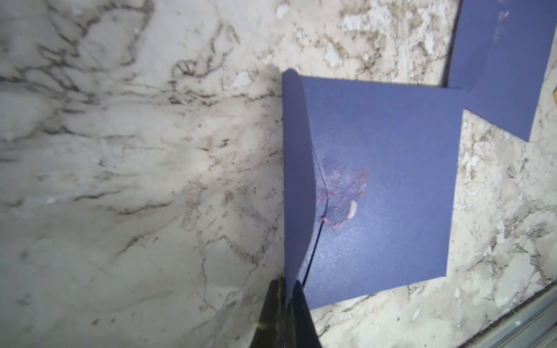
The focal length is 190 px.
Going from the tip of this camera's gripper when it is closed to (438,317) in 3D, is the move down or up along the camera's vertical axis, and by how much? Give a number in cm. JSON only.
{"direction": "down", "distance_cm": 4.6}

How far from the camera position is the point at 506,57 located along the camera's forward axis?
132 millimetres

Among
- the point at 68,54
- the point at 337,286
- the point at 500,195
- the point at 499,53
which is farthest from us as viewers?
the point at 500,195

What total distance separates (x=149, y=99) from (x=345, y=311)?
13.6 cm

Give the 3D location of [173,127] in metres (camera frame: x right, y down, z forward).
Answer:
(-0.041, -0.018, 0.074)

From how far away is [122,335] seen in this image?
7.6cm

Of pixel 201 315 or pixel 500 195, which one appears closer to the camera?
pixel 201 315

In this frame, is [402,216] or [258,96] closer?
[258,96]

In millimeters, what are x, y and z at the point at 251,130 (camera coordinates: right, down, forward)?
(-12, -19, 84)

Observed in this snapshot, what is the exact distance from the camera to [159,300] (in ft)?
0.259

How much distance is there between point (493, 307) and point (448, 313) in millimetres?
63

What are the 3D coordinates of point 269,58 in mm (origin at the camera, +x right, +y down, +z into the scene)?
(-5, -47, 83)

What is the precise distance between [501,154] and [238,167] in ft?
0.637

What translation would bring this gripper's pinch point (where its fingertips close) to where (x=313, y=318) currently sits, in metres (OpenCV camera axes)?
(0.017, 0.020, 0.009)

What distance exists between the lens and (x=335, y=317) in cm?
11.0

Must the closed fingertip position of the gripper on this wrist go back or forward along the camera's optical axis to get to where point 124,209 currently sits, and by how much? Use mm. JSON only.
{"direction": "back", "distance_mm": 23}

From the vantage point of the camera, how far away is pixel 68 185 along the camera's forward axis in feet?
0.216

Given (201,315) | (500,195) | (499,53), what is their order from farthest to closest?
(500,195)
(499,53)
(201,315)

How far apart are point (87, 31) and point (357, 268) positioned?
147mm

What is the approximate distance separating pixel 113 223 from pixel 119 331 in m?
0.040

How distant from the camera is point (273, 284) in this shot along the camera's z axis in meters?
0.088

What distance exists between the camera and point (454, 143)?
0.399 feet

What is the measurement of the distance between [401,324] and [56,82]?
0.205m

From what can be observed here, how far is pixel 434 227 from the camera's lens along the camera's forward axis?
126mm

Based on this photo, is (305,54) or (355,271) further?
(355,271)

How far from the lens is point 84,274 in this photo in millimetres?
70

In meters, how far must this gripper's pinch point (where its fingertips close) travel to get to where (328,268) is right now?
0.027
